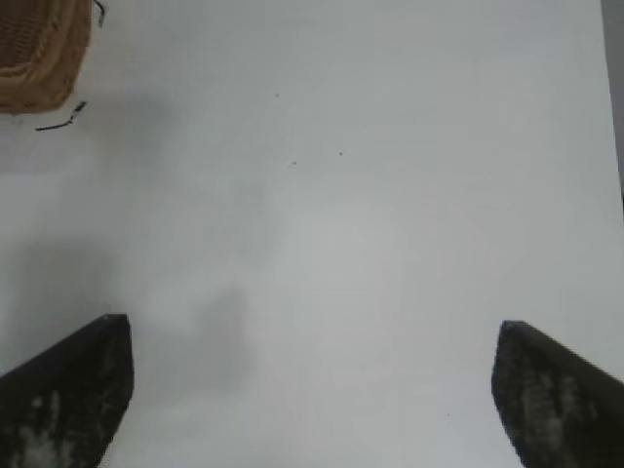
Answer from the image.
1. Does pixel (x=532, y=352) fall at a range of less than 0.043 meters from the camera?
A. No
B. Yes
A.
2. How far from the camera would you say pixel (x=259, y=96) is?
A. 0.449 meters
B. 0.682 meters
A.
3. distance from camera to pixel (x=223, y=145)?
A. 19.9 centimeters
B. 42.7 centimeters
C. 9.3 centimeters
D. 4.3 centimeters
B.
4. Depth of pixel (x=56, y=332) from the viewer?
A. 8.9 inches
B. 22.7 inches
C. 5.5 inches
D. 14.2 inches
D.
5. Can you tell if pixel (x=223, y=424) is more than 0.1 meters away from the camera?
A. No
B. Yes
B.
